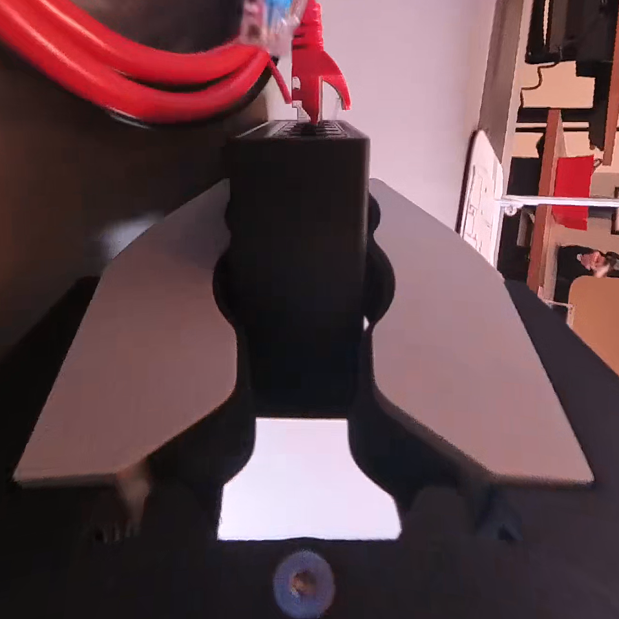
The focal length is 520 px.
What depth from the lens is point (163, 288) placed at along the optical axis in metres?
0.092

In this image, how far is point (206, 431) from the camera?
0.237 ft

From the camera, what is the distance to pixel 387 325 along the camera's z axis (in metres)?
0.086

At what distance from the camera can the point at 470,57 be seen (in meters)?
0.363

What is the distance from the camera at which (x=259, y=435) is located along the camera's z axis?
19.0 centimetres

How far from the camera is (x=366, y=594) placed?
5.5 centimetres

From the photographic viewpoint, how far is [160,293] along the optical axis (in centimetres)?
9.1

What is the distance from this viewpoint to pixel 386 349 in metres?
0.082

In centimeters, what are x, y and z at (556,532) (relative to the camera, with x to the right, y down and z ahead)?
(2.7, 2.3, 6.3)

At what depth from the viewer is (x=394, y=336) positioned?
8.4cm
